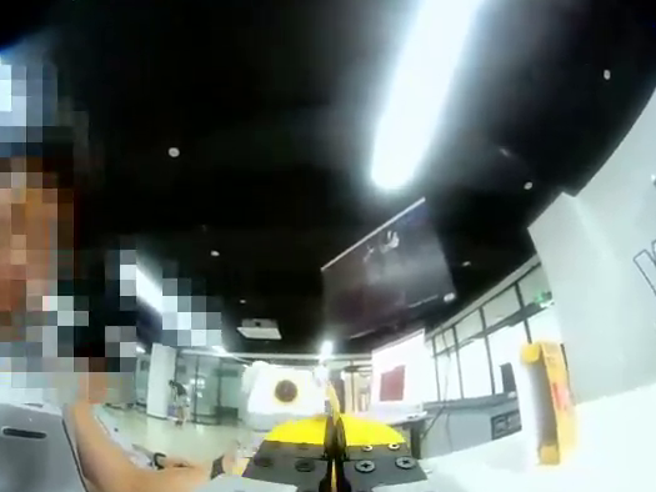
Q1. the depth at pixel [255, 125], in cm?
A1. The depth is 191.5cm.

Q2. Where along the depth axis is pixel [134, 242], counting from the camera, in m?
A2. The camera is 2.821m from pixel [134, 242].

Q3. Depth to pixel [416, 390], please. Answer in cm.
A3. About 63.5cm from the camera.

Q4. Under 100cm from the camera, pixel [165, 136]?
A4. No

